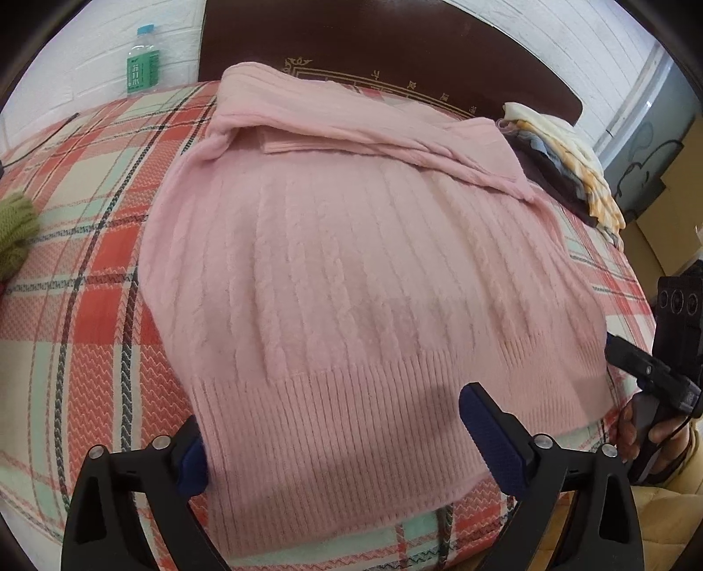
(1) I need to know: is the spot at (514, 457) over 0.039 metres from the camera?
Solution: Yes.
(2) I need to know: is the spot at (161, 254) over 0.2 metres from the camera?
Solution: No.
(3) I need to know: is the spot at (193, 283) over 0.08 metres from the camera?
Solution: Yes.
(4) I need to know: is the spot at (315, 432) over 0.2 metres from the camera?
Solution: No.
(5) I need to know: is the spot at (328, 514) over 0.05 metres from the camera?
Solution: Yes.
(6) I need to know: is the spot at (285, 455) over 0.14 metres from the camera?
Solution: No.
